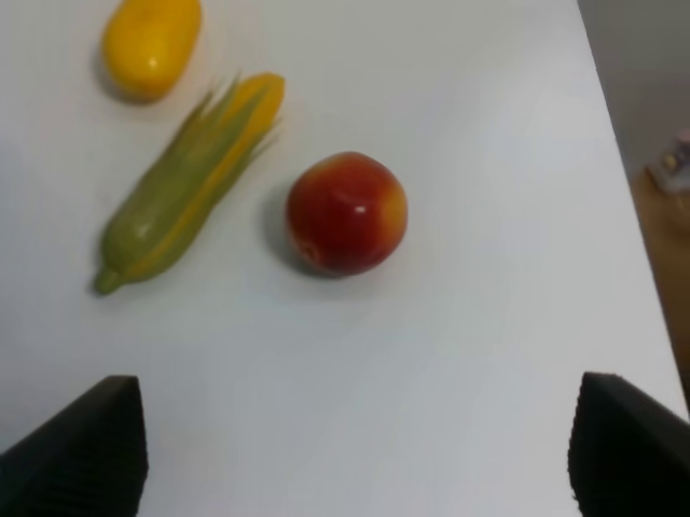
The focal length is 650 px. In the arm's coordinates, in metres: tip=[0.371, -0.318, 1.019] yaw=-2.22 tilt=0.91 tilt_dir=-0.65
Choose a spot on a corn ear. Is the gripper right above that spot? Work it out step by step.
Corn ear: pixel (188, 183)
Spot straight below the gripper: below the picture
Offset right in the picture ≈ -0.094 m
Offset up in the picture ≈ 0.220 m
Picture right, in the arm's axes = (cos(yaw), sin(yaw)) = (cos(-2.22), sin(-2.22)) = (-0.605, -0.797)
Picture up, in the arm's axes = (-sin(yaw), cos(yaw)) = (0.797, -0.605)
Move = offset right × picture right + offset up × picture up = -0.094 × (-0.605, -0.797) + 0.220 × (0.797, -0.605) = (0.232, -0.058) m
Goal = tip + move = (0.371, -0.318) + (0.232, -0.058) = (0.603, -0.376) m
Length of the move = √(0.232² + (-0.058)²) = 0.239 m
Lined up (within 0.02 m)? 0.239 ≥ 0.02, so no
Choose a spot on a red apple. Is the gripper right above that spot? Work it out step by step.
Red apple: pixel (347, 213)
Spot straight below the gripper: below the picture
Offset right in the picture ≈ 0.007 m
Offset up in the picture ≈ 0.184 m
Picture right, in the arm's axes = (cos(yaw), sin(yaw)) = (cos(-2.22), sin(-2.22)) = (-0.605, -0.797)
Picture up, in the arm's axes = (-sin(yaw), cos(yaw)) = (0.797, -0.605)
Move = offset right × picture right + offset up × picture up = 0.007 × (-0.605, -0.797) + 0.184 × (0.797, -0.605) = (0.142, -0.117) m
Goal = tip + move = (0.371, -0.318) + (0.142, -0.117) = (0.513, -0.435) m
Length of the move = √(0.142² + (-0.117)²) = 0.184 m
Lined up (within 0.02 m)? 0.184 ≥ 0.02, so no
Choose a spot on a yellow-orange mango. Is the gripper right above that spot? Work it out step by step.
Yellow-orange mango: pixel (151, 44)
Spot straight below the gripper: below the picture
Offset right in the picture ≈ -0.127 m
Offset up in the picture ≈ 0.325 m
Picture right, in the arm's axes = (cos(yaw), sin(yaw)) = (cos(-2.22), sin(-2.22)) = (-0.605, -0.797)
Picture up, in the arm's axes = (-sin(yaw), cos(yaw)) = (0.797, -0.605)
Move = offset right × picture right + offset up × picture up = -0.127 × (-0.605, -0.797) + 0.325 × (0.797, -0.605) = (0.336, -0.095) m
Goal = tip + move = (0.371, -0.318) + (0.336, -0.095) = (0.707, -0.413) m
Length of the move = √(0.336² + (-0.095)²) = 0.349 m
Lined up (within 0.02 m)? 0.349 ≥ 0.02, so no
